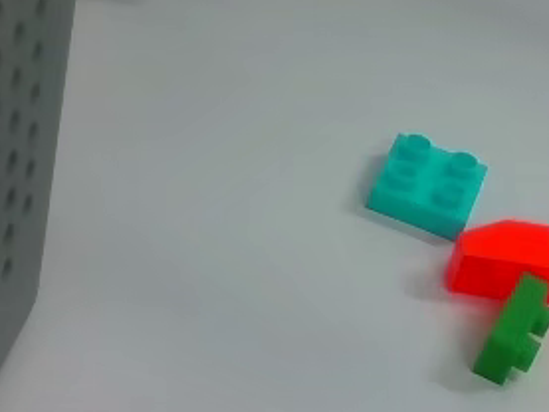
**Question:** How wide do my fingers need to spread to hold the teal block near (427, 187) in millimetres? Roughly is fine. Say it as you would aloud.
**Answer:** Twenty-eight millimetres.

**Question:** Report the point-to-point distance between the green block near (512, 349) and the red block near (498, 252). [millimetres] Roughly is fine. Say it as you would aloud.
**Answer:** Thirty-five millimetres.

